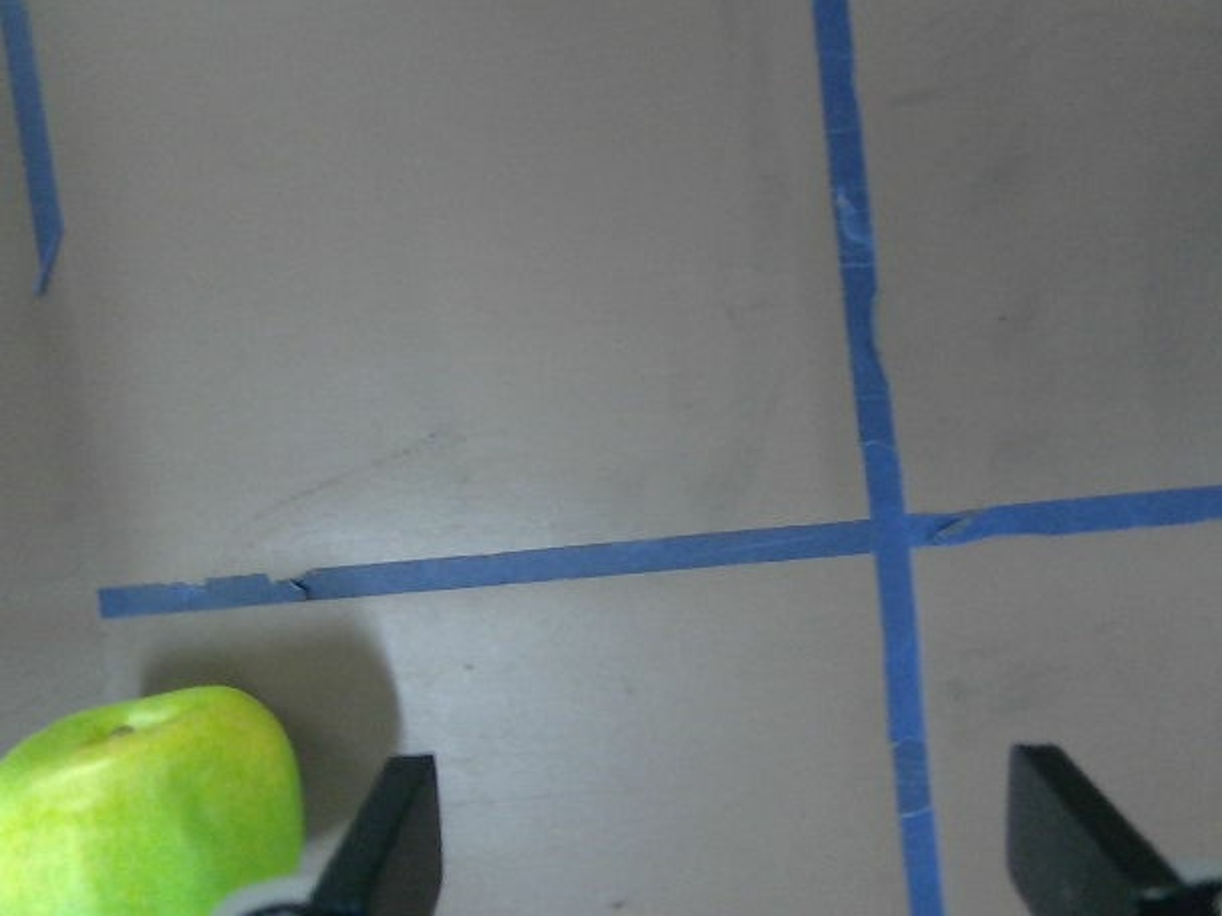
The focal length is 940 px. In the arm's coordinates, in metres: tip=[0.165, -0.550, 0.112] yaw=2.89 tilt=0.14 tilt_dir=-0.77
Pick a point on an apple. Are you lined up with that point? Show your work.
Apple: pixel (149, 806)
Spot straight below the gripper: (738, 611)
Error right in the picture ≈ -0.146 m
Error up in the picture ≈ -0.035 m
Picture right, in the arm's axes = (cos(yaw), sin(yaw)) = (cos(2.89), sin(2.89)) = (-0.969, 0.249)
Picture up, in the arm's axes = (-sin(yaw), cos(yaw)) = (-0.249, -0.969)
Move = error right · picture right + error up · picture up = -0.146 · (-0.969, 0.249) + (-0.035) · (-0.249, -0.969) = (0.150, -0.002) m
Goal = tip + move = (0.165, -0.550) + (0.150, -0.002) = (0.315, -0.552) m
Length of the move = √(0.150² + (-0.002)²) = 0.150 m
Lined up (within 0.02 m)? 0.150 ≥ 0.02, so no
